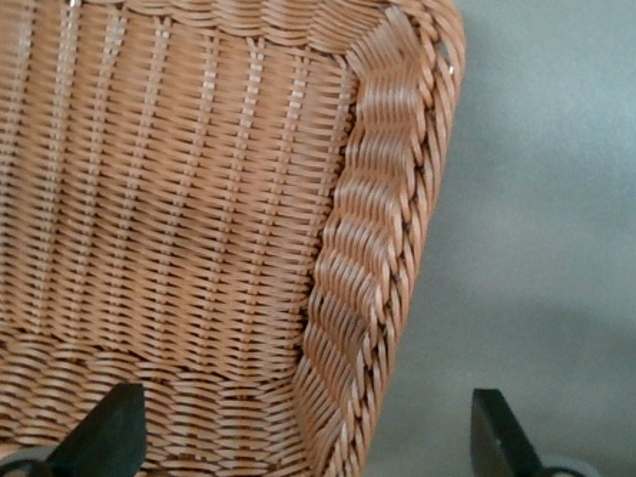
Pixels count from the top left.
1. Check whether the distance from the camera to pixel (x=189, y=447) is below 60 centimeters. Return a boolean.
true
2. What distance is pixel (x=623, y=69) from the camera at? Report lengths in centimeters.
Pixel (x=623, y=69) sits about 26 centimeters away.
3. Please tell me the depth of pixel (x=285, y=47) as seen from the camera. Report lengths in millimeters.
Pixel (x=285, y=47) sits about 256 millimeters away.
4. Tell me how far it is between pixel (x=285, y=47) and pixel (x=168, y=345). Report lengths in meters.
They're about 0.17 meters apart.
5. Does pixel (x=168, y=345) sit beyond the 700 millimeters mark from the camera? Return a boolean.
false
